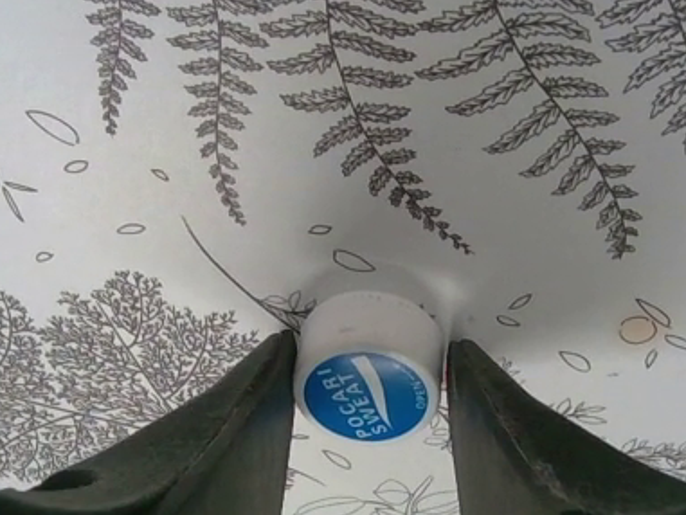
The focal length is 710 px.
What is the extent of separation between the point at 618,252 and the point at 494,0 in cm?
5.3

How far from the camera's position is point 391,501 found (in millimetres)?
180

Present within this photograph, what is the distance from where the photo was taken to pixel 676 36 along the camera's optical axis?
10.6cm

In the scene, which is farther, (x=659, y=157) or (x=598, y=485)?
(x=659, y=157)

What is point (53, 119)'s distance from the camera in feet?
0.422

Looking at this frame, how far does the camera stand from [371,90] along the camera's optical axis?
0.118 meters

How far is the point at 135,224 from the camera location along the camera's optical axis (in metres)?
0.140

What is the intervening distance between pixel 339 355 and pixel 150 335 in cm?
4.8

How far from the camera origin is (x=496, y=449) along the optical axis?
8.8 centimetres

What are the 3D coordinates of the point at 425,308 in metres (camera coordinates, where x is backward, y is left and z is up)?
(-0.143, -0.017, -0.010)

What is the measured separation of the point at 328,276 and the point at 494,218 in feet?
0.114

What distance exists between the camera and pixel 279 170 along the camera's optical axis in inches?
5.08

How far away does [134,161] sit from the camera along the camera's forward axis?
132mm

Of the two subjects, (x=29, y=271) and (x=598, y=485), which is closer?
(x=598, y=485)

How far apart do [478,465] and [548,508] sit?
41 mm

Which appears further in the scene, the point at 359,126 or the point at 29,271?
the point at 29,271

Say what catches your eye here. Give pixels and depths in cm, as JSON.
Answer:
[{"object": "cap", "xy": [368, 368], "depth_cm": 13.2}]

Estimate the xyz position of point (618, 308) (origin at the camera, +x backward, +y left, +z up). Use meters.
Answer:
(-0.137, -0.054, -0.010)
